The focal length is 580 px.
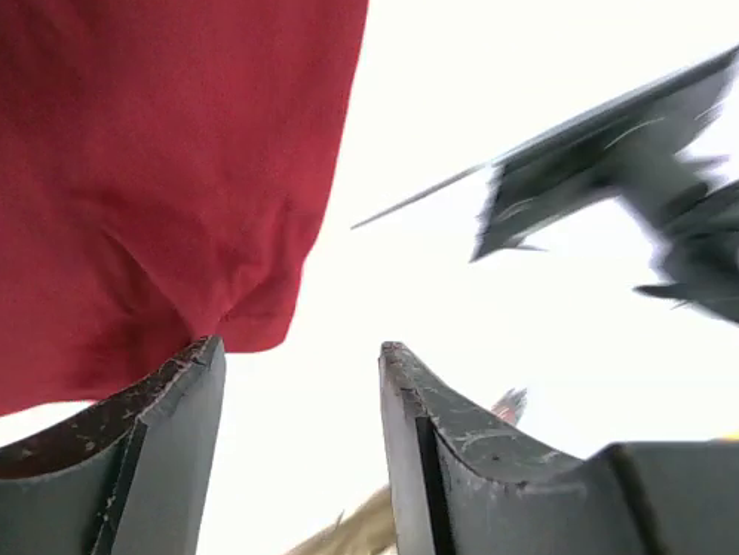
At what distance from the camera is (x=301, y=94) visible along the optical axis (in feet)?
0.69

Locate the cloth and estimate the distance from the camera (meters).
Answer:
(79, 149), 0.184 meters

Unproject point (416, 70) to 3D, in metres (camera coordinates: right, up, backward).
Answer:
(0.019, 0.084, -0.241)

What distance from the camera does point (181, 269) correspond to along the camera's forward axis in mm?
239

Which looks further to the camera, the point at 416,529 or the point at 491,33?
the point at 491,33

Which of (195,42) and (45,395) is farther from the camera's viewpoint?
(45,395)

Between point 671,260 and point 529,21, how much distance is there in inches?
6.28

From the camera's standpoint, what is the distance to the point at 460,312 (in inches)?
18.31

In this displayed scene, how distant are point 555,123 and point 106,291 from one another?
0.803 feet

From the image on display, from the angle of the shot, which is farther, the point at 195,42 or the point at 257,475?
the point at 257,475

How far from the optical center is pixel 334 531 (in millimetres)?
761

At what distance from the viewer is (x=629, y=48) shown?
1.006 feet

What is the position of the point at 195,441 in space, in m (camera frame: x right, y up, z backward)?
(-0.035, -0.033, -0.115)

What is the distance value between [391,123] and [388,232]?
7.7 centimetres

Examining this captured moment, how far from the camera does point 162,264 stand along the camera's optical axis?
9.25 inches

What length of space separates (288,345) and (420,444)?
283 mm

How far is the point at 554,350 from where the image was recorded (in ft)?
2.29

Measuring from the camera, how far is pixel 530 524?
0.05 metres
